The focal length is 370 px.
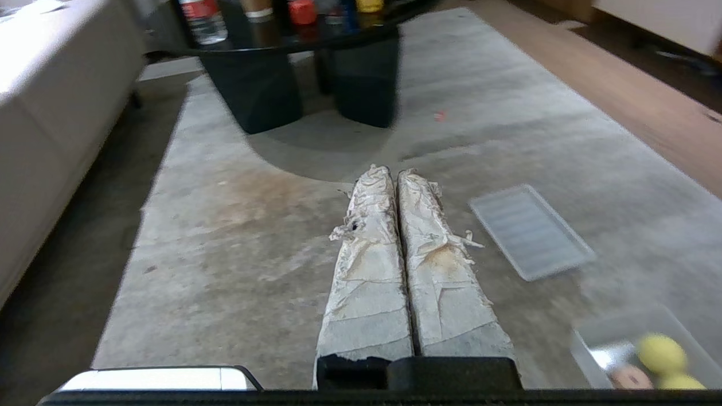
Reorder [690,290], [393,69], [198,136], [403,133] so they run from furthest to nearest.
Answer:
[198,136], [403,133], [393,69], [690,290]

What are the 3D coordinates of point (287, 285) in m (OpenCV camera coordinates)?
(-0.179, 0.199, 0.888)

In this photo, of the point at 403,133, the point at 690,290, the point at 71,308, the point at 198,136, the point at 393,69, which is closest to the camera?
the point at 690,290

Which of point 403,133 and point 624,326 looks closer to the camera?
point 624,326

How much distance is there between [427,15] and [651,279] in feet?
5.85

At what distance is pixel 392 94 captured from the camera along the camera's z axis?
120.5 centimetres

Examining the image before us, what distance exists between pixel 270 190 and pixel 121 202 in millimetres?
500

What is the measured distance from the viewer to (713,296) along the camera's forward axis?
75.0cm

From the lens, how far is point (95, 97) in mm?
1188

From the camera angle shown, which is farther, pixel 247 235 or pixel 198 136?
pixel 198 136

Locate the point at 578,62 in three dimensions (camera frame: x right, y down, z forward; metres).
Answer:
(0.906, -0.586, 1.526)

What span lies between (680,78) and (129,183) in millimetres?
2022

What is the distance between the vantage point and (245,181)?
119.4cm

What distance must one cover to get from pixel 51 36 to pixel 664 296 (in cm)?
175.3

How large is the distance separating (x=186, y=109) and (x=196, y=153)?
378 mm

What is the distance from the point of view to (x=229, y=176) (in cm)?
122.4

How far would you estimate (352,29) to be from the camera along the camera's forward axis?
85.7cm

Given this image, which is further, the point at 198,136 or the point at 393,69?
the point at 198,136

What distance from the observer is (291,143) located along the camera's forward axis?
4.339 ft

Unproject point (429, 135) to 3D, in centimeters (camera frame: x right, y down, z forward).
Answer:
(23.0, -22.9, 125.7)

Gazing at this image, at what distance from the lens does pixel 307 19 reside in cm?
89.7

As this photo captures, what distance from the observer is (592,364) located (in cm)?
65.1

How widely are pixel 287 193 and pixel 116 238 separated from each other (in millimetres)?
512
